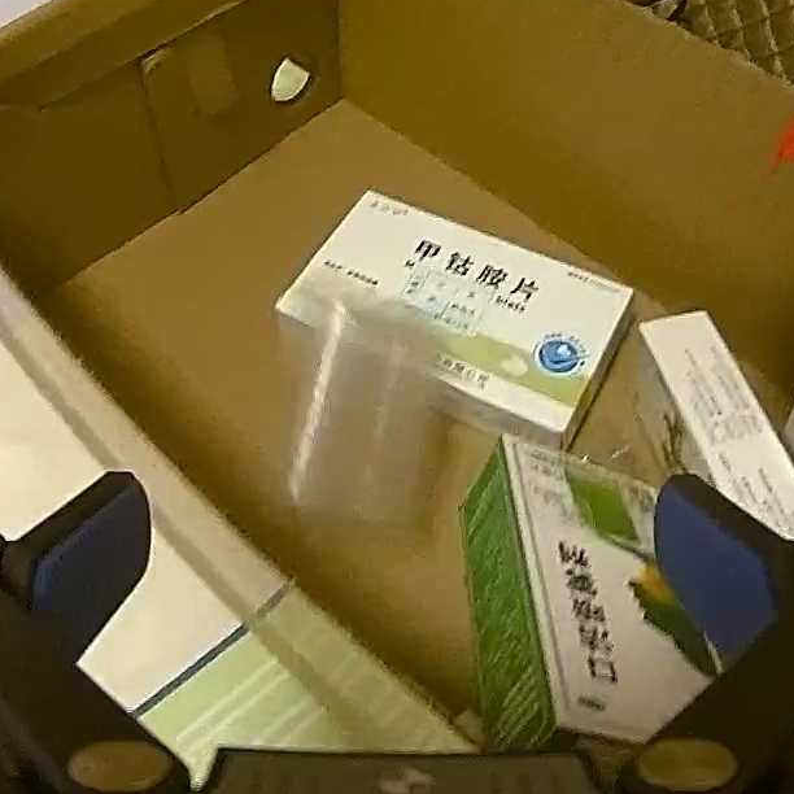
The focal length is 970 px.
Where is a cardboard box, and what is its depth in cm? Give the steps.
Pixel: (523, 324)
Edges: (313, 256), (599, 376)
Span in the image = √((599 − 313)² + (376 − 256)²) = 310 px
Actual span ≈ 12.0 cm
Depth = focal length × actual span ÷ span in the image = 970 × 12.0 ÷ 310 = 37.5 cm
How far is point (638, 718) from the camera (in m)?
0.186
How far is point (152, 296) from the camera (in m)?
0.403
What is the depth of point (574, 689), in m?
0.190
